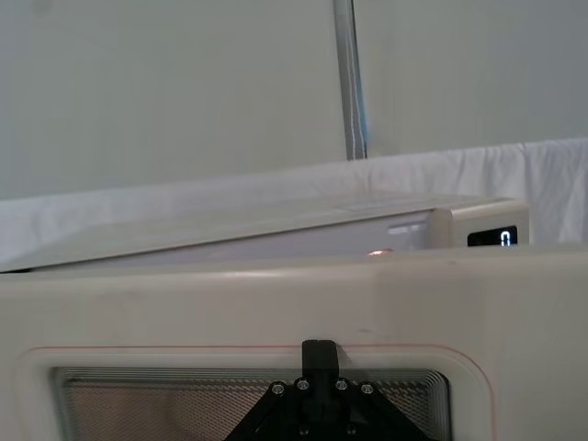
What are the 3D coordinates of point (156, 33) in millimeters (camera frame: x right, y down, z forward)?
(-293, -394, 756)

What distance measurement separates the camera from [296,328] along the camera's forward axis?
165mm

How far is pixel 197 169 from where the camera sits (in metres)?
0.808

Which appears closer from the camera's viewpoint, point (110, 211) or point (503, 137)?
point (110, 211)

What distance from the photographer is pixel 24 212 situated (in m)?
0.519

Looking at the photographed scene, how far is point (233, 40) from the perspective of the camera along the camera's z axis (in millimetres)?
792

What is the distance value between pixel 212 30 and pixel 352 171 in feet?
1.486

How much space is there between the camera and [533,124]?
0.970 metres

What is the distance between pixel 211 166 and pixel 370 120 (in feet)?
1.279

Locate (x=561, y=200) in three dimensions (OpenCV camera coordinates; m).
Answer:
(0.561, -0.044, 0.763)

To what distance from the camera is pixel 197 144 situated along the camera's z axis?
2.631ft

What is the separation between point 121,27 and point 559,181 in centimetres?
96.4

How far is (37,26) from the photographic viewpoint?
705mm

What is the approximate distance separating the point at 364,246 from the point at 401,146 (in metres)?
0.688

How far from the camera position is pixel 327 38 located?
2.739 ft

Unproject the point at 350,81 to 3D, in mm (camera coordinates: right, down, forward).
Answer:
(126, -329, 852)

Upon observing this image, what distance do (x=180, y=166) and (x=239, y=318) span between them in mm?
692

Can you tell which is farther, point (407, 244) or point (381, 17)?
point (381, 17)

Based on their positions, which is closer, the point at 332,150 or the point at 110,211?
the point at 110,211

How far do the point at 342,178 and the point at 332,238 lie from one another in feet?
1.207

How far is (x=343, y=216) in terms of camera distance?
10.85 inches

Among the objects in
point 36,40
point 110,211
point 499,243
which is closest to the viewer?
point 499,243

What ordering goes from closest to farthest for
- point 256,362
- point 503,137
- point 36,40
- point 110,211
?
point 256,362
point 110,211
point 36,40
point 503,137
